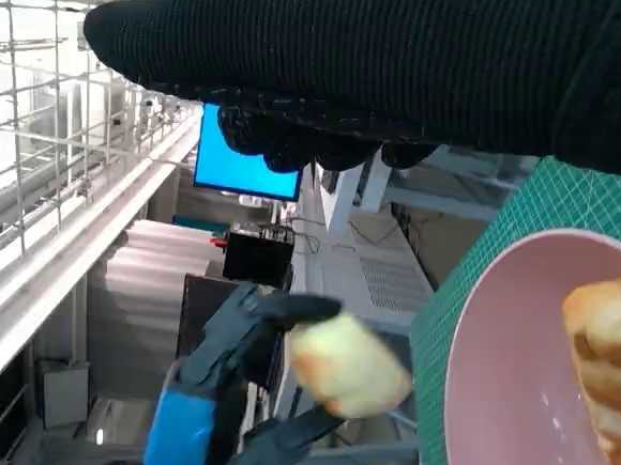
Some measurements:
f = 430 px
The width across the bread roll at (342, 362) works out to 0.064 metres.
